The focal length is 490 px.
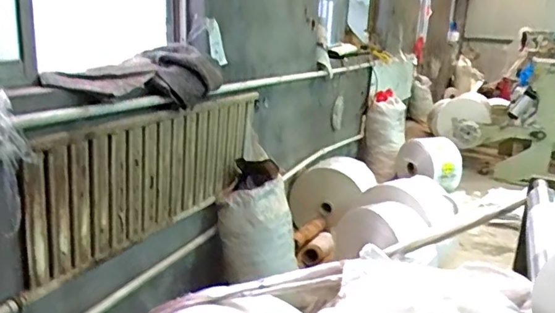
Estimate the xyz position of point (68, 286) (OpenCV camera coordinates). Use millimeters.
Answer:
(-635, 393, 1495)

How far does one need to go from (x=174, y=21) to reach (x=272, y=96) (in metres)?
0.69

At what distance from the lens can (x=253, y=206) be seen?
210.7 cm

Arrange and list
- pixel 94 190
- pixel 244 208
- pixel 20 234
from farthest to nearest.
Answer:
1. pixel 244 208
2. pixel 94 190
3. pixel 20 234

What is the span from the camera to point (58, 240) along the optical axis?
1.40m

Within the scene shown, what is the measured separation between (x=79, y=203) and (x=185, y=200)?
548 mm

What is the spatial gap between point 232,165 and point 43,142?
936mm

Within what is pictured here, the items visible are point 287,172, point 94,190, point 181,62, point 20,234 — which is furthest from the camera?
point 287,172

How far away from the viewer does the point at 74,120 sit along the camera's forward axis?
1.41 metres

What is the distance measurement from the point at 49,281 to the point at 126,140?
48.0cm

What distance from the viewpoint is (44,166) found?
129.7cm

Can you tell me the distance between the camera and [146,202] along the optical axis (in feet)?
5.79

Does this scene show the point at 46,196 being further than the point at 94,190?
No

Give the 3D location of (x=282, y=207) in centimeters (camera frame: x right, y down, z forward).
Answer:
(2.3, 22.5, 217.1)

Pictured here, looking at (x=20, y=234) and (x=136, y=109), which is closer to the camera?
(x=20, y=234)

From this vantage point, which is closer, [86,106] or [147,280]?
[86,106]

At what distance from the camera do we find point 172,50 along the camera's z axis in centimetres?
177.7

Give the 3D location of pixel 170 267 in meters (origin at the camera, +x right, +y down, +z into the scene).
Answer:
(-0.421, 0.438, 1.945)

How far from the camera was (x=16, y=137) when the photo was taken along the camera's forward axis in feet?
4.10

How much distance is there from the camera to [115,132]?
1.55 meters

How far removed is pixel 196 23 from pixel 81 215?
885 mm

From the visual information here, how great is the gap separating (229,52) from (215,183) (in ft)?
1.85

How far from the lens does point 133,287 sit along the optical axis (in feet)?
5.76
